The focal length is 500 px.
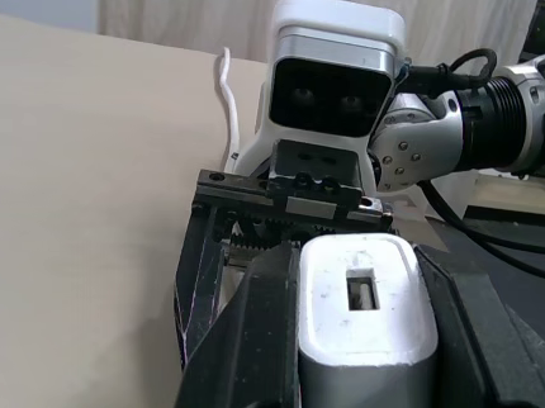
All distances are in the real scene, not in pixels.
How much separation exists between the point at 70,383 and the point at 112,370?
0.044 feet

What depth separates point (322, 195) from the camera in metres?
0.186

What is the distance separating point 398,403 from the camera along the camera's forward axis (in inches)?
2.93

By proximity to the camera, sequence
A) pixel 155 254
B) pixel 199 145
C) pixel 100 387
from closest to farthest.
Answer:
pixel 100 387, pixel 155 254, pixel 199 145

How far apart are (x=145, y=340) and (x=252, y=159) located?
0.083m

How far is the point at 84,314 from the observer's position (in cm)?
19.4

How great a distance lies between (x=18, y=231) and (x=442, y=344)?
21.8 cm

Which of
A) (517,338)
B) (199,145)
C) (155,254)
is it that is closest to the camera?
(517,338)

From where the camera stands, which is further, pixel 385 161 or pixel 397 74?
pixel 385 161

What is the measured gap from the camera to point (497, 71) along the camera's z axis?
302mm

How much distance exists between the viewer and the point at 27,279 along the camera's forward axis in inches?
8.21

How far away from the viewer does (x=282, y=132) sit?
0.194 m

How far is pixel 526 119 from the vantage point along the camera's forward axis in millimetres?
286

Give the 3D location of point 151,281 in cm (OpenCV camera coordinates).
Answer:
(-5.2, 3.4, 21.8)

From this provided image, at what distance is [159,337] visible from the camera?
189mm

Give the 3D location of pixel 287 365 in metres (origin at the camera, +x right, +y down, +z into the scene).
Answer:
(0.002, 0.021, 0.063)

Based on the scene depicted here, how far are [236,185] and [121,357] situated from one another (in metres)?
0.075

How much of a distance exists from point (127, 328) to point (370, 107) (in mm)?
122

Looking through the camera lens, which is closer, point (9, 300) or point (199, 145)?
point (9, 300)

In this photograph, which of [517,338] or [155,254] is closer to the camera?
[517,338]

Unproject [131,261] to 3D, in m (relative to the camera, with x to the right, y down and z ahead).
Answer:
(-0.064, 0.026, 0.230)

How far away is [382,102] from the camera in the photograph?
0.573 feet

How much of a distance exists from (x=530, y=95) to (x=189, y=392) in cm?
29.0
